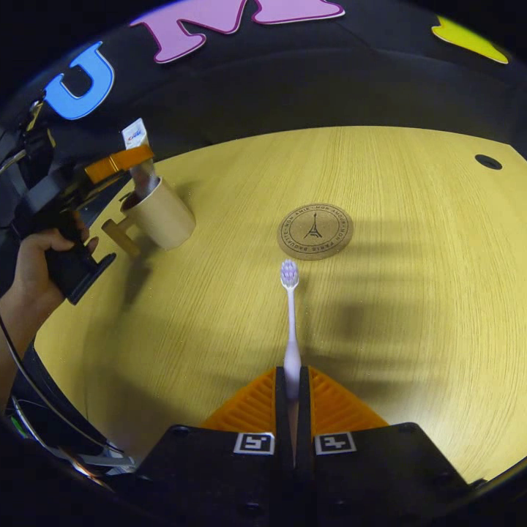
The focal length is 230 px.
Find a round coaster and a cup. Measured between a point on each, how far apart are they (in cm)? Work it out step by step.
Round coaster: at (315, 228), depth ≈ 26.2 cm
Cup: at (159, 214), depth ≈ 26.7 cm
Gap in the image plane ≈ 19.9 cm
Depth gap = 26.7 - 26.2 = 0.5 cm
Straight-line distance = √(gap in the image plane² + depth gap²) = √(19.9² + 0.5²) = 19.9 cm
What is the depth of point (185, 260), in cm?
29.5
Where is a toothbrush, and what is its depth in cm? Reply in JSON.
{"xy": [290, 269], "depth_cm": 18.1}
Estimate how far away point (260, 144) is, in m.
0.44
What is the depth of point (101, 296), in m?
0.32
